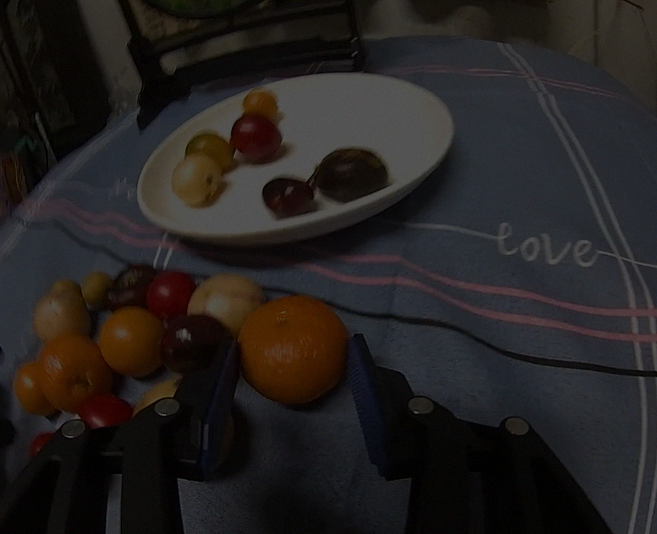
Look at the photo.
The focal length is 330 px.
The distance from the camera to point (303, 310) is 13cm.
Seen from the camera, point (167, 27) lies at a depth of 84cm.
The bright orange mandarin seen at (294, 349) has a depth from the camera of 12cm.
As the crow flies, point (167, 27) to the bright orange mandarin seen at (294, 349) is 126cm.
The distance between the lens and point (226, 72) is 42cm.
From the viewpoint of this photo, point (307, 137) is 28cm away.
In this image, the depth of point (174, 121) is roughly 38cm.
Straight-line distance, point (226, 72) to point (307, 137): 26cm.
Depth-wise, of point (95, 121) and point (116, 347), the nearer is point (116, 347).
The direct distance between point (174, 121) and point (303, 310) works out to 39cm.
